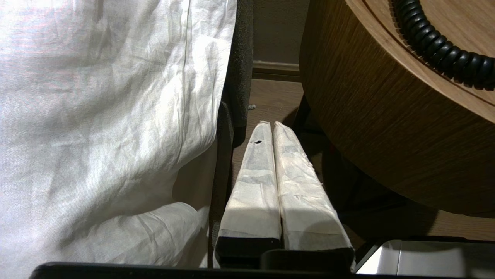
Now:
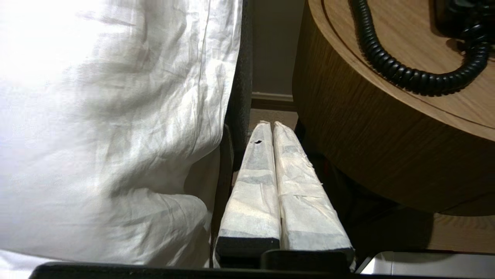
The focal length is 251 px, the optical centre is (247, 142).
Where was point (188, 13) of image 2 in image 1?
out of view
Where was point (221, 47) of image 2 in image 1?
[211, 20]
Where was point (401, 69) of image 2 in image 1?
[453, 52]
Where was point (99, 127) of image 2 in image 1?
[35, 153]
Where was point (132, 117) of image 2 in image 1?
[88, 129]
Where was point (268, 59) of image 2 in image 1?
[271, 24]
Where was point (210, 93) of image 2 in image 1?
[199, 81]
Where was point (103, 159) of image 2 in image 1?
[44, 198]
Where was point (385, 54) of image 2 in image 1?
[431, 31]
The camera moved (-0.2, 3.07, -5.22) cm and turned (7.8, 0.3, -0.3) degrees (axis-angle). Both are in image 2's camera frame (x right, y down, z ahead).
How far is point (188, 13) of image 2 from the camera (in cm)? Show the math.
Match in image 1: out of view, so can't triangulate
Estimated depth ≈ 26.5 cm
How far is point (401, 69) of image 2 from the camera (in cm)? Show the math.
Match in image 1: (453, 52)
Lens distortion: small
With the camera's turn undone = (453, 52) rotated by (-7.8, -0.3, 0.3) degrees = (444, 90)
Shift in x = 444 − 401 = 43 px
Pixels from centre = 444 − 247 = 197 px
Depth = (focal length × move right − pixels from centre × move ahead) / shift = (251 × (-0.2) − 197 × (-5.22)) / 43 = (-50.2 − (-1028.34)) / 43 = 978.14 / 43 = 22.7 cm
